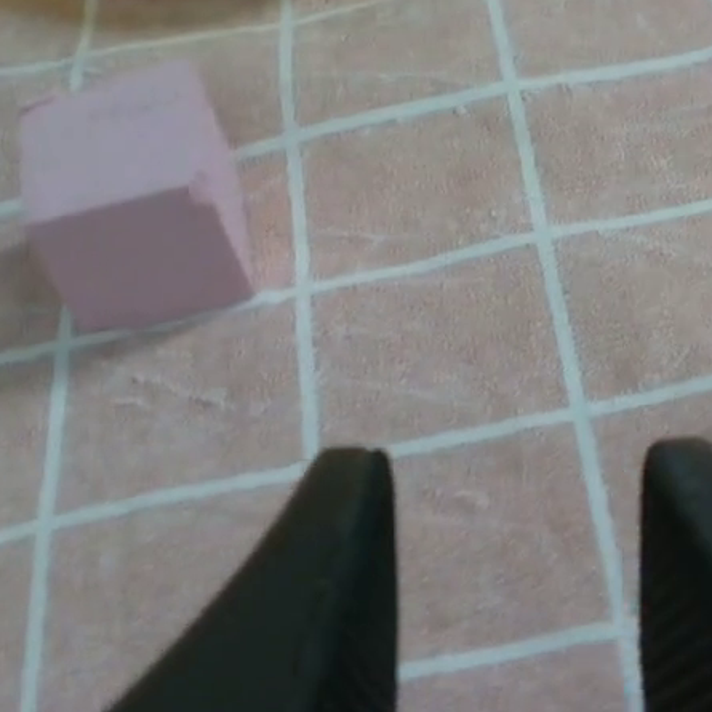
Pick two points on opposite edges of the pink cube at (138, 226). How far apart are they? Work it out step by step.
Actual span ≈ 4.8 cm
Endpoints: (102, 80), (163, 322)
Span in the image = √((163 - 102)² + (322 - 80)²) = 250 px
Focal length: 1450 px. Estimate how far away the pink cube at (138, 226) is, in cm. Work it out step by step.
Distance from the camera = focal length · actual span / span in the image = 1450 · 4.8 / 250 = 27.8 cm
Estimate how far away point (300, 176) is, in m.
0.305
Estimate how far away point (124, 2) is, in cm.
35.6
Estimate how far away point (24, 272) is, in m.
0.301
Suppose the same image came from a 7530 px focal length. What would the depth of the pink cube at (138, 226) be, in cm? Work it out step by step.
Distance from the camera = focal length · actual span / span in the image = 7530 · 4.8 / 250 = 144.6 cm
